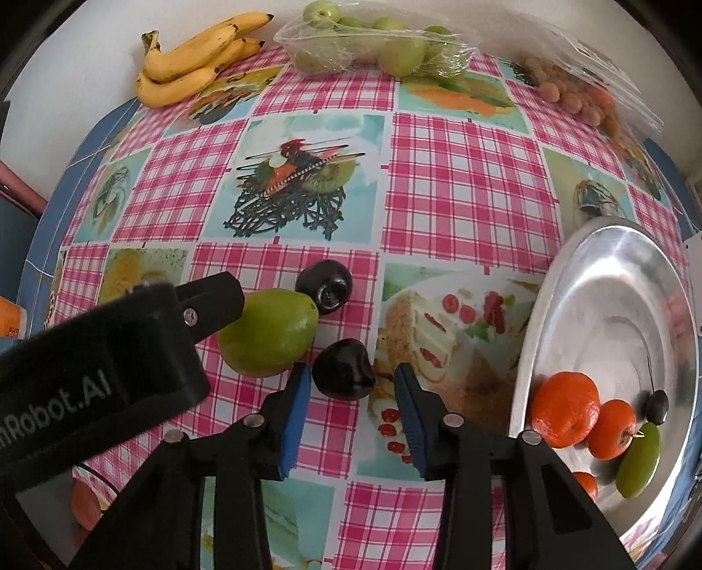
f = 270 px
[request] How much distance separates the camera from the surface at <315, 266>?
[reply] I'd estimate 0.128 m.
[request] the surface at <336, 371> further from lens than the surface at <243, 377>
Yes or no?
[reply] no
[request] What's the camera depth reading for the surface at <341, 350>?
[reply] Around 0.114 m.
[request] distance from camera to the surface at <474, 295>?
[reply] Estimated at 0.133 m.
